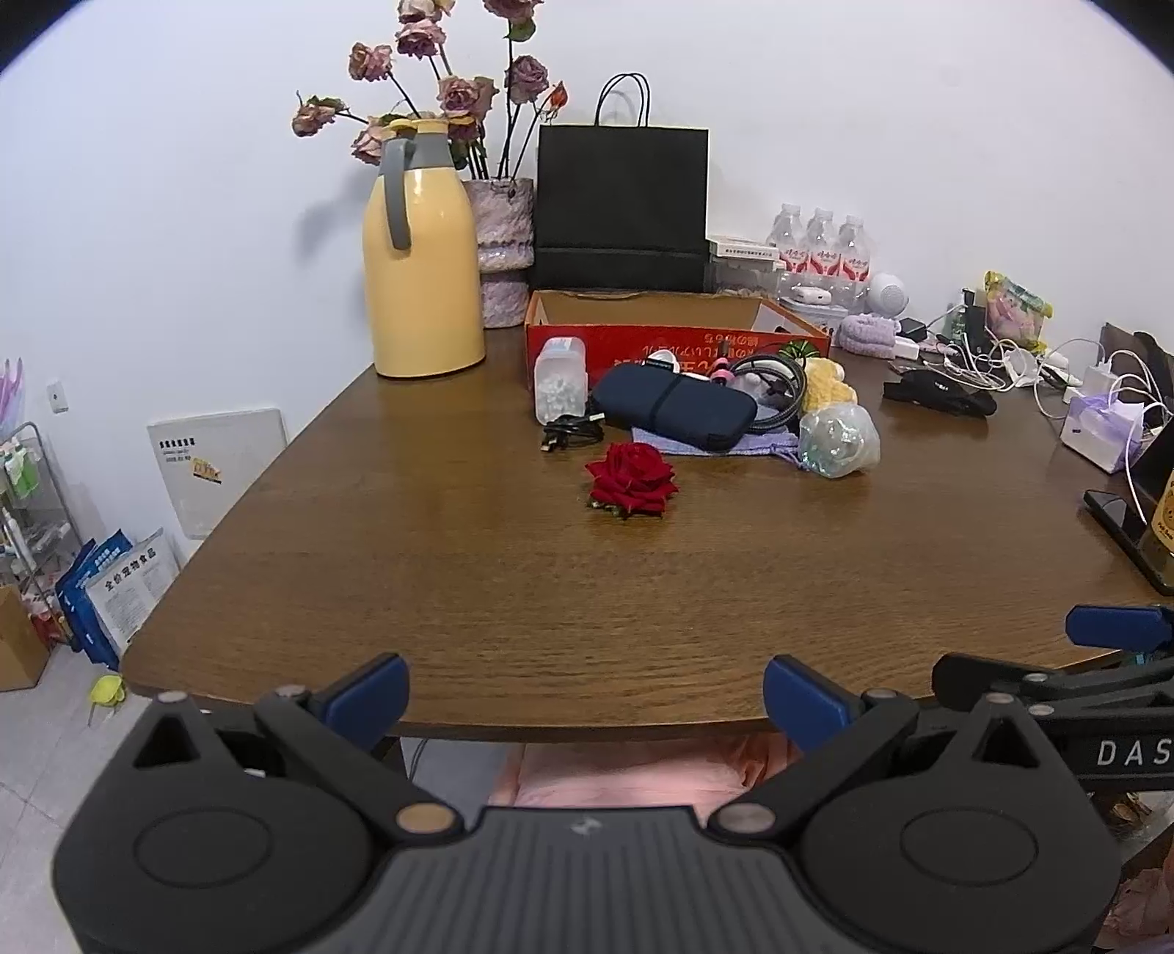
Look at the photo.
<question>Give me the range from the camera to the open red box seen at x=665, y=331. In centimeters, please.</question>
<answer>~48.8 centimeters</answer>
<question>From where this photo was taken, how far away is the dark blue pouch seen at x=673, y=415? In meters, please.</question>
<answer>~0.425 meters</answer>
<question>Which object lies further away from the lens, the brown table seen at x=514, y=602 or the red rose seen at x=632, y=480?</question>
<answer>the red rose</answer>
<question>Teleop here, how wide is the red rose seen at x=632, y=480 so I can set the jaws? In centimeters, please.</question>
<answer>~5.4 centimeters</answer>
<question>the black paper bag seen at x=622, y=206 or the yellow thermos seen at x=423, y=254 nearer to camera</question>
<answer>the yellow thermos</answer>
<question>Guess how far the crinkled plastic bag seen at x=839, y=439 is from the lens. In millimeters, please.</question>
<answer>~380 millimeters</answer>
